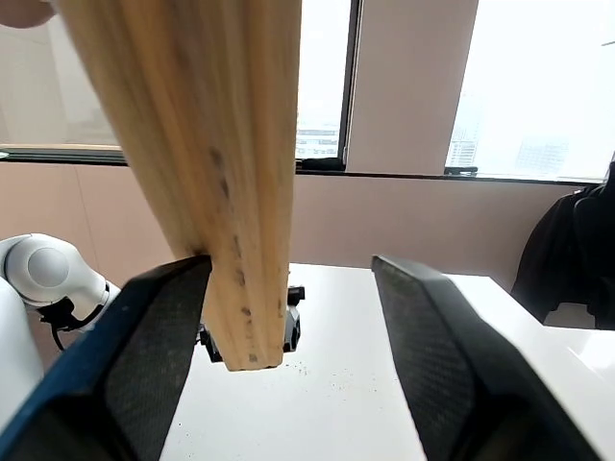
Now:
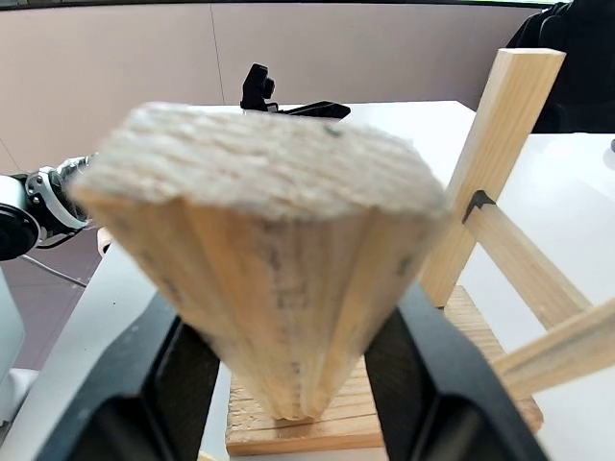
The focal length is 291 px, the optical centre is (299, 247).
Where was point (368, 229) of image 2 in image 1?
moved
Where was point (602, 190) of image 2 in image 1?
out of view
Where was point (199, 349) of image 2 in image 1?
on the gripper
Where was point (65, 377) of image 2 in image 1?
out of view
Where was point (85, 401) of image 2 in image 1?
on the gripper
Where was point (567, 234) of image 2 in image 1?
out of view
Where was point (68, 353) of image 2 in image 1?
out of view
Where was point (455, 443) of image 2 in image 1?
on the gripper
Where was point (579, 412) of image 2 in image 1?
out of view
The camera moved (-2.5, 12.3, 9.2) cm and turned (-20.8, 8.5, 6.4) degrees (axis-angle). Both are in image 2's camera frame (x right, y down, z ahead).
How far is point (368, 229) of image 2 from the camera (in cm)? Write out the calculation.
In image 1: it moved, so can't triangulate
Depth ≈ 4.7 cm
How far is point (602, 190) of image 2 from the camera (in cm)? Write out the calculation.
In image 1: out of view, so can't triangulate
Depth ≈ 50.4 cm
